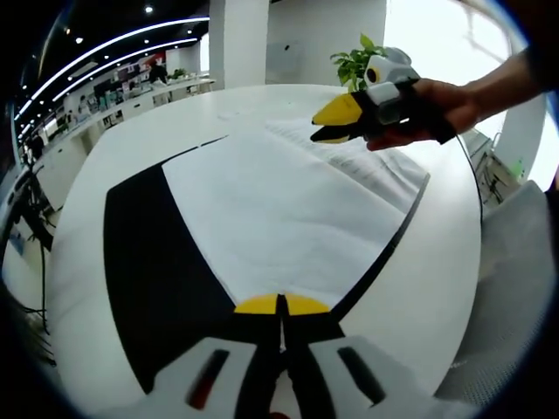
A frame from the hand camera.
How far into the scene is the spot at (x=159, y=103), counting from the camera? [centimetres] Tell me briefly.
Somewhere near 303.1 cm.

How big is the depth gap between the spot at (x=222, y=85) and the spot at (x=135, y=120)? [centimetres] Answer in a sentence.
I'd say 166.2 cm.

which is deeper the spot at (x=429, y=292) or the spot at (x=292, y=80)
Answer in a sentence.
The spot at (x=292, y=80) is more distant.

